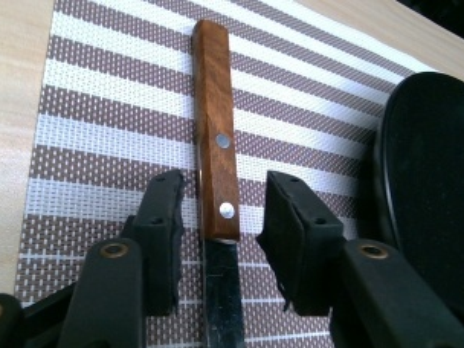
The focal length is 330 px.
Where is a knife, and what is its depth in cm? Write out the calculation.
Position in the image: (220, 219)
Edges: (199, 193), (237, 192)
Size in pixels = √((237 − 199)² + (193 − 192)²) = 38 px
True size ≈ 1.3 cm
Distance from the camera = focal length × true size / size in pixels = 330 × 1.3 / 38 = 11.3 cm
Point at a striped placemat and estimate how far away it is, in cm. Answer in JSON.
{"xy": [316, 74], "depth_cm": 18.6}
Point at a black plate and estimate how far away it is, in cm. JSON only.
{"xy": [447, 136], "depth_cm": 20.6}
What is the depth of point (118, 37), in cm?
13.2
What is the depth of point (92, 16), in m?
0.130
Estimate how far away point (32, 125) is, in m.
0.105
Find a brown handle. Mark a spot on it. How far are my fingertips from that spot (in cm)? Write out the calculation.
Where the fingertips would meet: at (227, 202), depth ≈ 11.2 cm
Brown handle: at (211, 58), depth ≈ 13.8 cm
Ahead = object depth − fingertip depth = 13.8 − 11.2 = 2.6 cm
Right of the fingertips ≈ -0.4 cm
Down from the fingertips ≈ -5.8 cm
Straight-line distance = √(ahead² + right² + down²) = √(2.6² + (-0.4)² + (-5.8)²) = 6.4 cm
